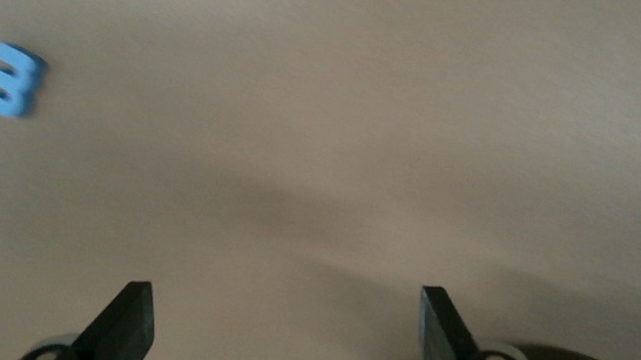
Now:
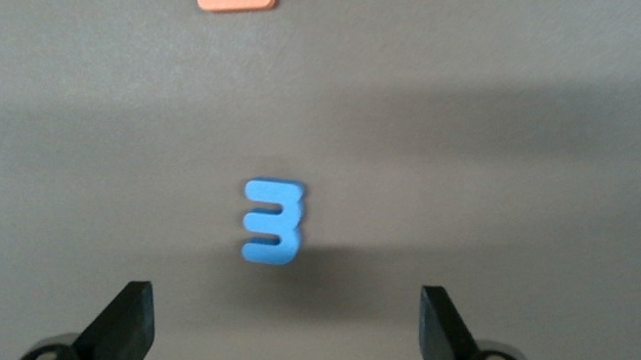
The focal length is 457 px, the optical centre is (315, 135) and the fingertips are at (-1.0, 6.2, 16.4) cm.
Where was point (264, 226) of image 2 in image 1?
out of view
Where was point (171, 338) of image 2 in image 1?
out of view
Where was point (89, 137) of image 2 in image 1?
out of view
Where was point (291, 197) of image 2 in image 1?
[24, 65]
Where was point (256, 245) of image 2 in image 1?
out of view
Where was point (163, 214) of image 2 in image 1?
out of view
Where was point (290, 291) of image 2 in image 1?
[8, 141]
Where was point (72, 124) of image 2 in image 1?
out of view
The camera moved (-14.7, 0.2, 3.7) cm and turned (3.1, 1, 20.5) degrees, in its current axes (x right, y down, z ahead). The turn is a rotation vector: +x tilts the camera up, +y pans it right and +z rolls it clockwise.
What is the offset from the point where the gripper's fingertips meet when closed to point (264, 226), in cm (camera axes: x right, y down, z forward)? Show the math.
Match in image 1: out of view, so can't triangulate
Estimated depth ≈ 19.7 cm
Right of the camera = (x - centre x) × depth / focal length = (264 - 315) × 19.7 / 457 = -2.2 cm
Down from the camera = (y - centre y) × depth / focal length = (226 - 135) × 19.7 / 457 = 3.9 cm
From the fingertips = (right, down, depth) - fingertips = (-2.2, 3.9, 19.7) - (-1.0, 6.2, 16.4) = (-1.2, -2.3, 3.3) cm
If I closed now, would that point be between the fingertips? no
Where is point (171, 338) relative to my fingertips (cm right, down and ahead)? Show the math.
Match in image 1: out of view, so can't triangulate
Estimated depth ≈ 21.6 cm
Right of the camera = (x - centre x) × depth / focal length = (171 - 315) × 21.6 / 457 = -6.8 cm
Down from the camera = (y - centre y) × depth / focal length = (338 - 135) × 21.6 / 457 = 9.6 cm
From the fingertips = (right, down, depth) - fingertips = (-6.8, 9.6, 21.6) - (-1.0, 6.2, 16.4) = (-5.8, 3.4, 5.2) cm
If I closed now, would that point be between the fingertips? no
